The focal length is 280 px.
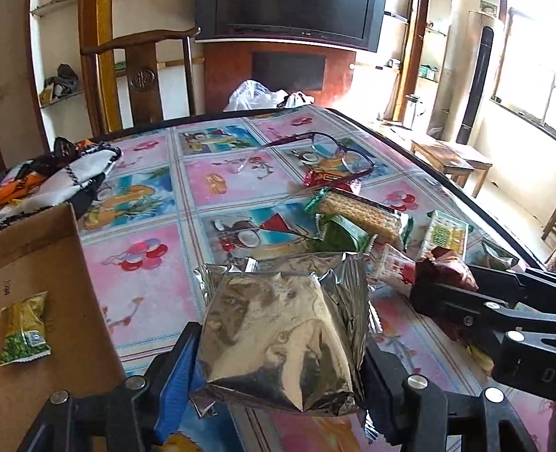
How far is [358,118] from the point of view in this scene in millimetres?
2057

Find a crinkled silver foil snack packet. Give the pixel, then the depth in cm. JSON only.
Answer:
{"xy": [282, 339], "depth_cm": 9.5}

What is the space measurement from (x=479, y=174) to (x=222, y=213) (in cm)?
191.4

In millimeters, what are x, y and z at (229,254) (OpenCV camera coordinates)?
(-43, 25, 241)

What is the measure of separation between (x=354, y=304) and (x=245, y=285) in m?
0.04

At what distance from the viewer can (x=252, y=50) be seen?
1.39 meters

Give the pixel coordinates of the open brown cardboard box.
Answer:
(29, 266)

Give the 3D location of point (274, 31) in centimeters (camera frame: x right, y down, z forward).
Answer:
(-1.9, -109.1, 127.3)

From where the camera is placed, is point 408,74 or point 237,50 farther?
point 408,74

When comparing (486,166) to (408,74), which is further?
(408,74)

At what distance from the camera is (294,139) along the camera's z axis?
470 millimetres

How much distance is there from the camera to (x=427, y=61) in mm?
1877

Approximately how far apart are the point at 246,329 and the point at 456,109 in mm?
3060

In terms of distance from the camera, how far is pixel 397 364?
81 mm

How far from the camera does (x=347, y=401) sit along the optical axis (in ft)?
0.27

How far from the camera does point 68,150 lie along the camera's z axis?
0.32 m

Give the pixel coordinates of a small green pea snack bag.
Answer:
(26, 329)

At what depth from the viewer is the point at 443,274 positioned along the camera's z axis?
12.8 cm

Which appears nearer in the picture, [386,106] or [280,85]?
[280,85]

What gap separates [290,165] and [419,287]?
11.51 inches
